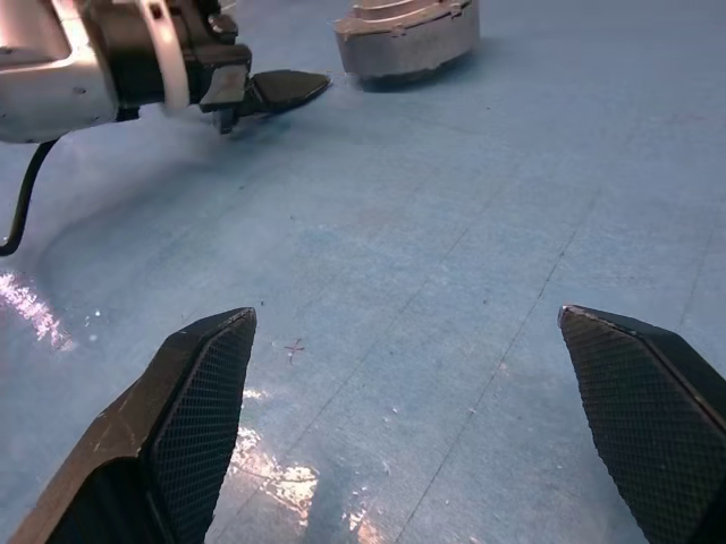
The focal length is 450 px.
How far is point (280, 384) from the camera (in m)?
0.160
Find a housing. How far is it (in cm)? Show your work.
Pixel: (407, 34)
Endpoints: (337, 42), (475, 42)
Span in the image = 475 - 337 = 138 px
True span ≈ 9.3 cm
Distance from the camera = focal length * true span / span in the image = 450 * 9.3 / 138 = 30.3 cm
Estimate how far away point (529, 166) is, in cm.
22.1
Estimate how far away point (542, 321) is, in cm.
15.3
